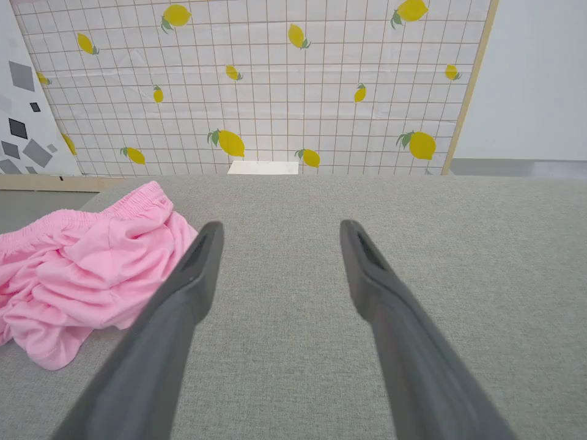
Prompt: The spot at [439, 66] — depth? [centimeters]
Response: About 78.5 cm.

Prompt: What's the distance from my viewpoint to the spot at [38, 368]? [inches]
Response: About 8.2 in.

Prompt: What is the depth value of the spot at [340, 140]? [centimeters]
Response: About 91.7 cm.

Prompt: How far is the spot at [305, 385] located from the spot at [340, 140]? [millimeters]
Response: About 805 mm.

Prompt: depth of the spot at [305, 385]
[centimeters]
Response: About 20.8 cm.

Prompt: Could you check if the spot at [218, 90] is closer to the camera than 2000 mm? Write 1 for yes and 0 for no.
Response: 1

